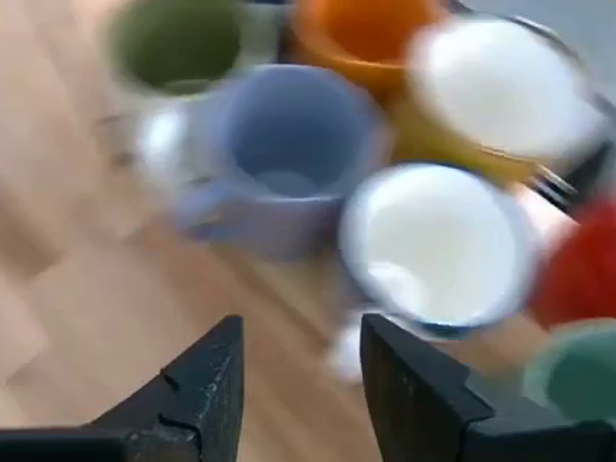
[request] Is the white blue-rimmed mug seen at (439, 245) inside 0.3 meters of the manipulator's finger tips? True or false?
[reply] True
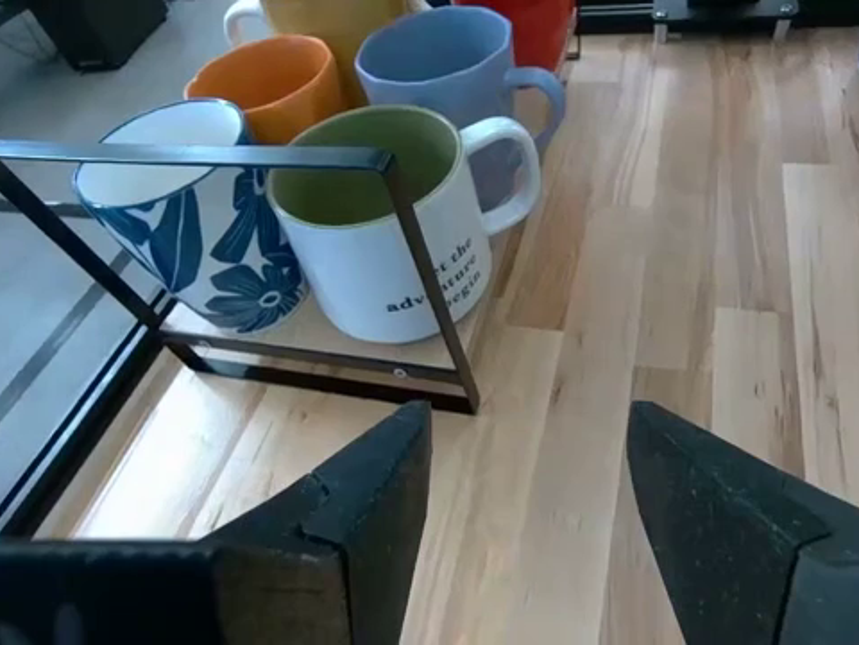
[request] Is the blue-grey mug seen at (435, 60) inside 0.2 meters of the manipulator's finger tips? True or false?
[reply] False
